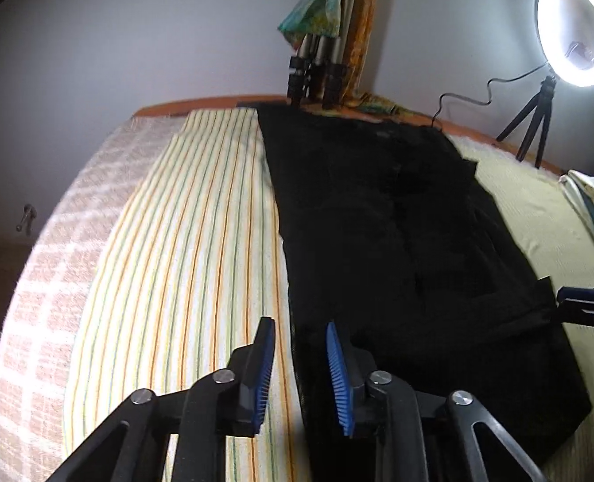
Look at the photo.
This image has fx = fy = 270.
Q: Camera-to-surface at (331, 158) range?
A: 9.0 inches
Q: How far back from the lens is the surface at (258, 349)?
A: 3.6 inches
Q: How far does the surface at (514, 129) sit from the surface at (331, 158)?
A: 19.6 inches
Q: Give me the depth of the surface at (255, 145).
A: 10.5 inches
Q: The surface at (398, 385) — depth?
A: 2.7 inches
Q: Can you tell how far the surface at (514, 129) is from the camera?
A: 15.9 inches
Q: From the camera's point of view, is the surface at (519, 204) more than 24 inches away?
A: no
